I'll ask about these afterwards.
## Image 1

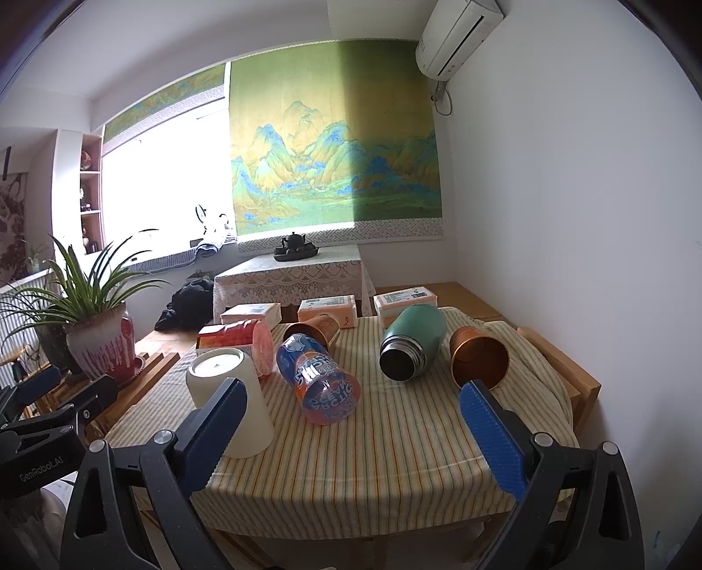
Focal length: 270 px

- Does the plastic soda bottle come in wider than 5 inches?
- no
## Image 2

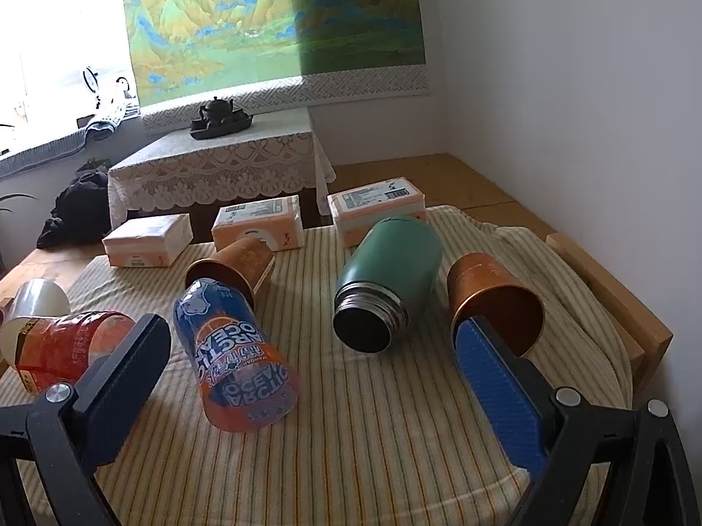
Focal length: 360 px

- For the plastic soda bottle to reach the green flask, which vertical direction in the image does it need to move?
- up
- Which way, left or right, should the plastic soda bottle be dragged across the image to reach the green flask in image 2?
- right
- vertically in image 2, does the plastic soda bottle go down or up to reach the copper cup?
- up
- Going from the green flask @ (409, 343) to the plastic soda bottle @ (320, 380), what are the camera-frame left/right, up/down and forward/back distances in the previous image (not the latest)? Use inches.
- 3.9 inches to the left, 1.1 inches down, 2.2 inches back
